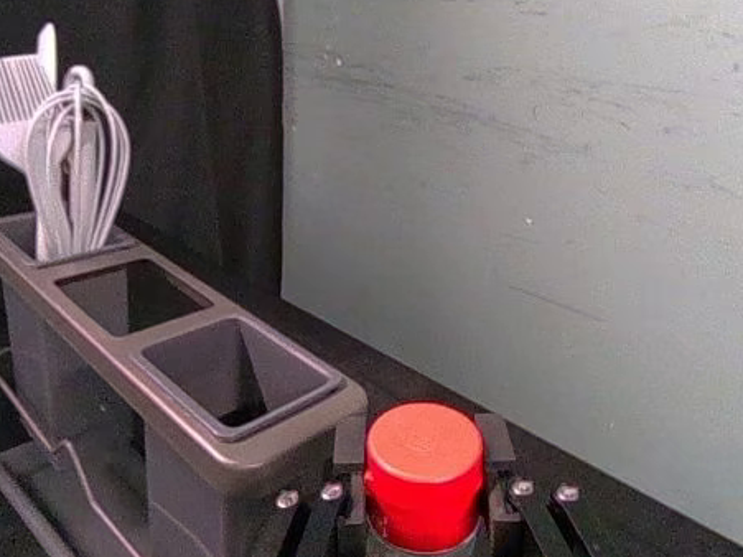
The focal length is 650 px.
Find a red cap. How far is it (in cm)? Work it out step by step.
Location: (422, 477)
Endpoints: (364, 477), (485, 477)
Size in the image = 485 - 364 = 121 px
Real size ≈ 2.5 cm
Distance from the camera = focal length * real size / size in the image = 650 * 2.5 / 121 = 13.4 cm
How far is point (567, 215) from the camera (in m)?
0.735
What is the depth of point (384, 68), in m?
0.859
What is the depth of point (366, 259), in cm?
95.8
